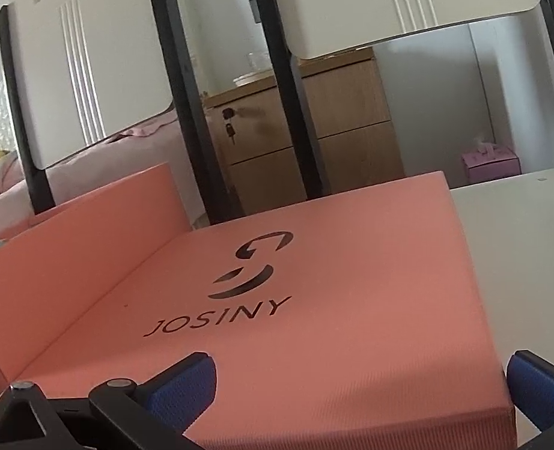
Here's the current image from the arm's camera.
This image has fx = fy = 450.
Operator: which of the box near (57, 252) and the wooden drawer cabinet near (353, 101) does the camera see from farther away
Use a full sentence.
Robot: Between the box near (57, 252) and the wooden drawer cabinet near (353, 101), the greater distance from the camera belongs to the wooden drawer cabinet.
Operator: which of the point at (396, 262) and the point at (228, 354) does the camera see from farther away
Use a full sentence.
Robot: Between the point at (396, 262) and the point at (228, 354), the greater distance from the camera belongs to the point at (396, 262).
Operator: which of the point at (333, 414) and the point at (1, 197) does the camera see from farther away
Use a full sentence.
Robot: Between the point at (333, 414) and the point at (1, 197), the greater distance from the camera belongs to the point at (1, 197).
